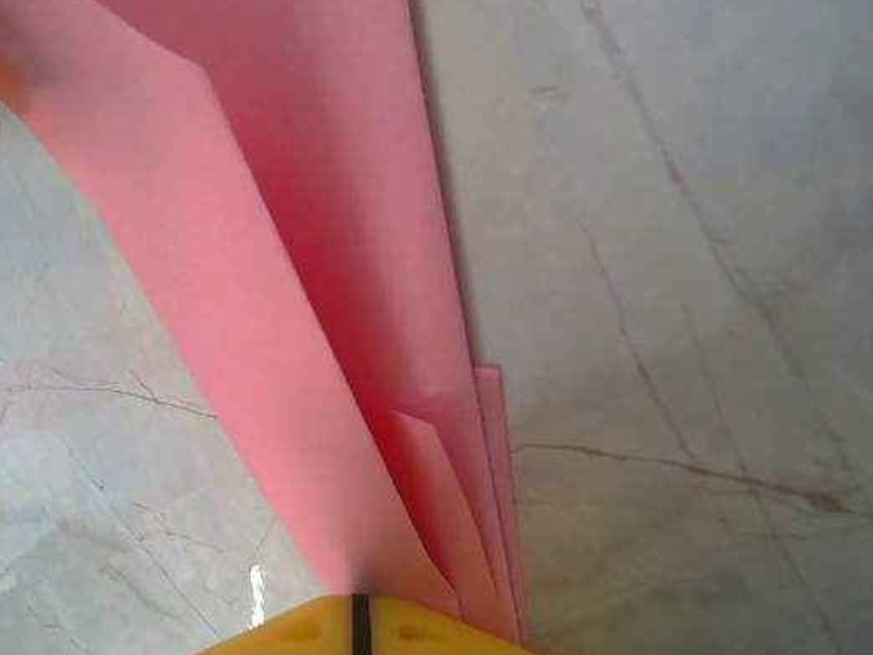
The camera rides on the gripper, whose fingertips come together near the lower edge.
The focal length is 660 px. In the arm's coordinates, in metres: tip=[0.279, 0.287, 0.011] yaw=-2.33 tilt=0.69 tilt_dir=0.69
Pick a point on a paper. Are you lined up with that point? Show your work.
Paper: at (312, 229)
Where the gripper would land if lowered vertically: (376, 621)
Gap right in the picture ≈ -0.006 m
Gap up in the picture ≈ 0.056 m
Picture right, in the arm's axes = (cos(yaw), sin(yaw)) = (cos(-2.33), sin(-2.33)) = (-0.688, -0.725)
Picture up, in the arm's axes = (-sin(yaw), cos(yaw)) = (0.725, -0.688)
Move = gap right × picture right + gap up × picture up = -0.006 × (-0.688, -0.725) + 0.056 × (0.725, -0.688) = (0.045, -0.034) m
Target = tip + move = (0.279, 0.287) + (0.045, -0.034) = (0.324, 0.253) m
Distance to move = √(0.045² + (-0.034)²) = 0.056 m
Lined up (within 0.02 m)? 0.056 ≥ 0.02, so no
